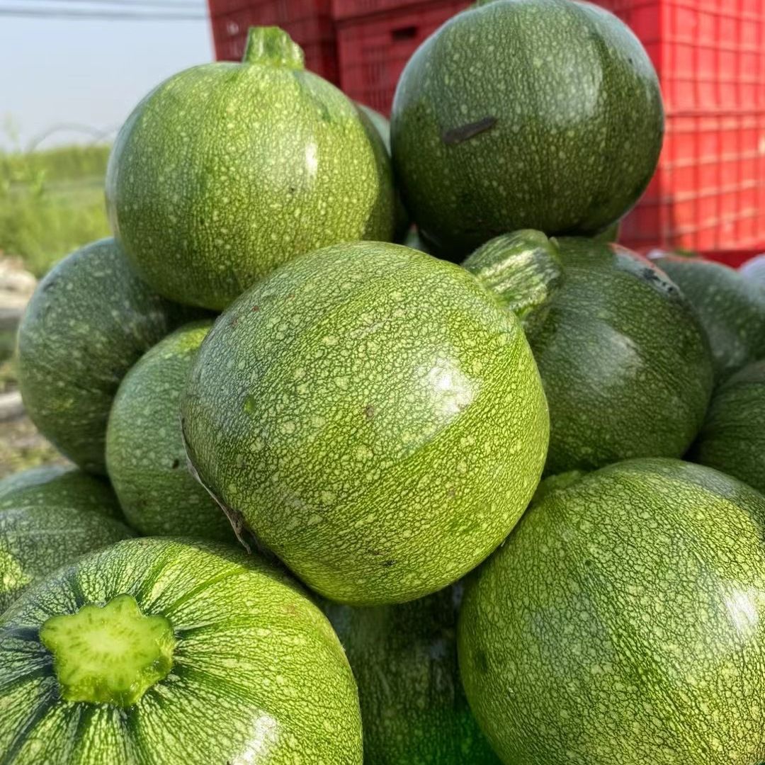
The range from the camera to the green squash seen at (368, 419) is 0.349 m.
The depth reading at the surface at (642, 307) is 0.434 m.
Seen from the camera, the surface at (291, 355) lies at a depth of 0.356 m.
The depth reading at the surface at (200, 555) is 0.366 m.
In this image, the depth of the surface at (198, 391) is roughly 0.369 m.
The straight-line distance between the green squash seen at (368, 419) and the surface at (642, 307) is 0.133 m.
